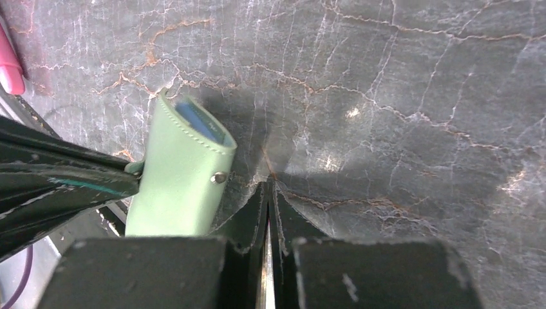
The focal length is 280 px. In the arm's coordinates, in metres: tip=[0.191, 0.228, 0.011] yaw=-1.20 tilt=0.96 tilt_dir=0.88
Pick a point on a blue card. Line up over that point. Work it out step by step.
Blue card: at (201, 123)
Going straight down, the gripper lands at: (275, 185)
Error right in the image ≈ -0.027 m
Error up in the image ≈ 0.033 m
Image right, in the arm's axes = (cos(yaw), sin(yaw)) = (cos(-1.20), sin(-1.20)) = (0.362, -0.932)
Image up, in the arm's axes = (-sin(yaw), cos(yaw)) = (0.932, 0.362)
Move = error right × image right + error up × image up = -0.027 × (0.362, -0.932) + 0.033 × (0.932, 0.362) = (0.021, 0.037) m
New position = tip + move = (0.191, 0.228) + (0.021, 0.037) = (0.212, 0.265) m
Length of the move = √(0.021² + 0.037²) = 0.043 m
Already lined up (within 0.02 m)? 0.043 ≥ 0.02, so no
